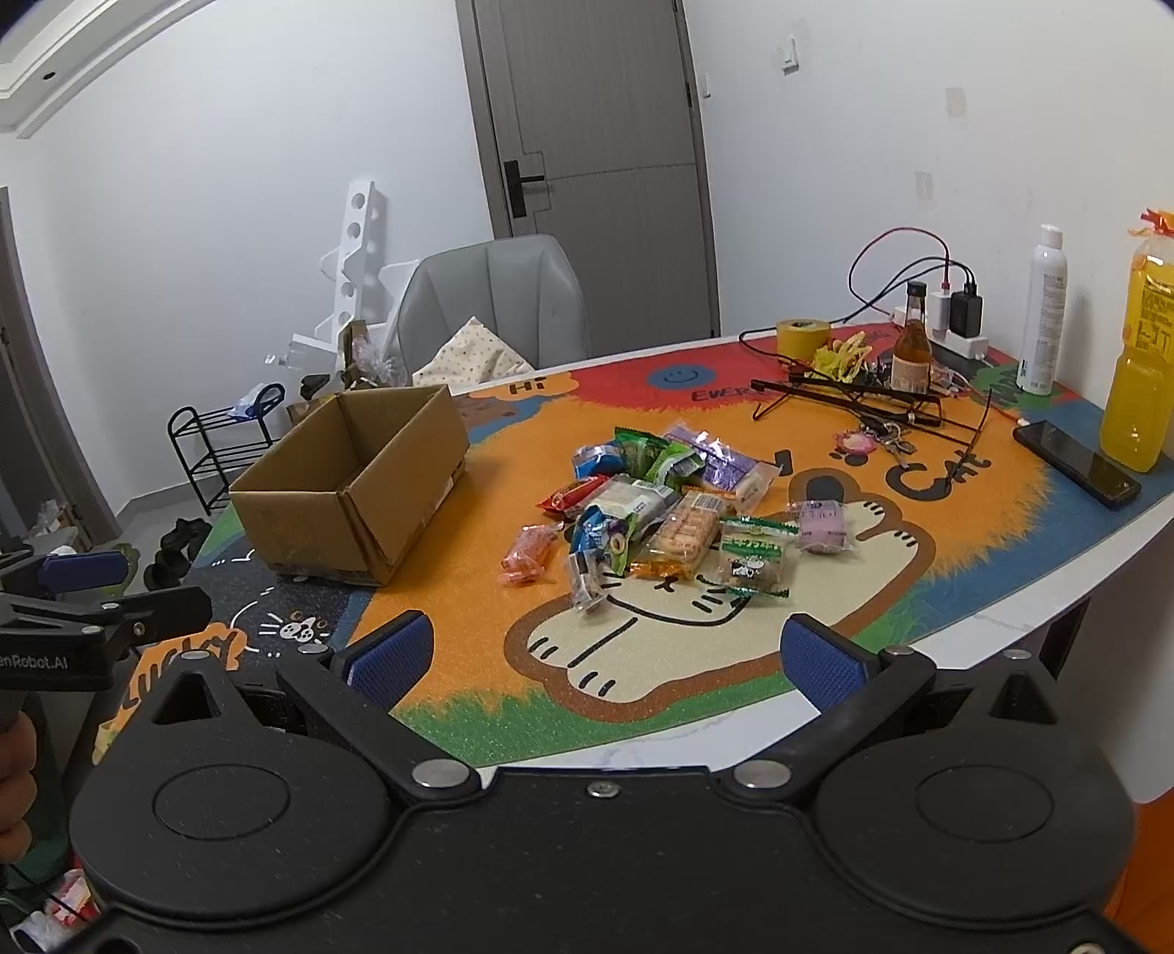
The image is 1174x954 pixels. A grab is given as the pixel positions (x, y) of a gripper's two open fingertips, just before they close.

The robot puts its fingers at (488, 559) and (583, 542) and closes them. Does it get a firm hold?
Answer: No

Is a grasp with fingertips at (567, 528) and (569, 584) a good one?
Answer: No

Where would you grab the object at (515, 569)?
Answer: [[500, 567], [559, 556]]

